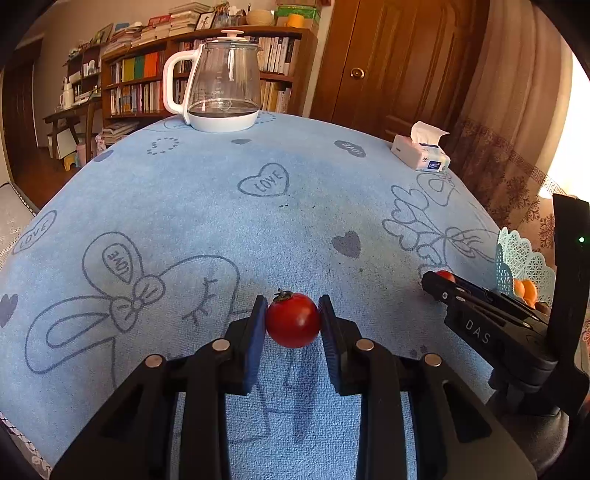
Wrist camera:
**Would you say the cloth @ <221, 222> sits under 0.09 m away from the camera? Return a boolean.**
false

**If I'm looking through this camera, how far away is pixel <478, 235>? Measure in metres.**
approx. 0.29 m

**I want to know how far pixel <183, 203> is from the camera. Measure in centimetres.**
approx. 22 cm

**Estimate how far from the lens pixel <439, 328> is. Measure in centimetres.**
approx. 16 cm

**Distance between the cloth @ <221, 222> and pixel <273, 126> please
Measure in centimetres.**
approx. 31 cm

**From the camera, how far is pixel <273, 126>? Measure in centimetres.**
approx. 42 cm

